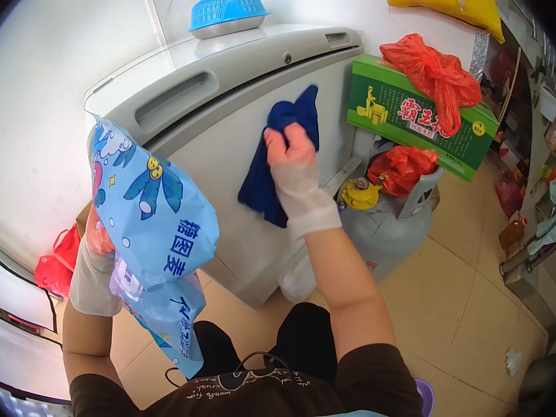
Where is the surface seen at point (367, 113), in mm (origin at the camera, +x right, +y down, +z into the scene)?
(209, -221, 429)

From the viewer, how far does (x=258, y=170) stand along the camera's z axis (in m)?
0.332

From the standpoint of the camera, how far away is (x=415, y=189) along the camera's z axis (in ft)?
1.266

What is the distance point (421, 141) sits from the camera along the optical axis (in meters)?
0.378

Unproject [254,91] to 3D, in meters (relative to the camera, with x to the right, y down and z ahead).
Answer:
(-0.031, -0.161, 0.260)

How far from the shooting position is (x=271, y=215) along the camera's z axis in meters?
0.379

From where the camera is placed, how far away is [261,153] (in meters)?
0.324

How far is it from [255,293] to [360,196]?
52.8cm

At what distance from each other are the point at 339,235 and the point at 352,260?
45 millimetres

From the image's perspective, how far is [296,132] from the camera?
0.303 metres

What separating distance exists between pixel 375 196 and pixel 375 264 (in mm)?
256

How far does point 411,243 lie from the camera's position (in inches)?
19.27

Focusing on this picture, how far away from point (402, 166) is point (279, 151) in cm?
31.4

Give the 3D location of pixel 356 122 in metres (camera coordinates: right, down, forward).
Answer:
(0.194, -0.211, 0.469)

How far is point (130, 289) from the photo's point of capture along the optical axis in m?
0.167

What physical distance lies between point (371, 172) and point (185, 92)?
0.464m

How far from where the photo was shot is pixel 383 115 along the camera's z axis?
0.407 m
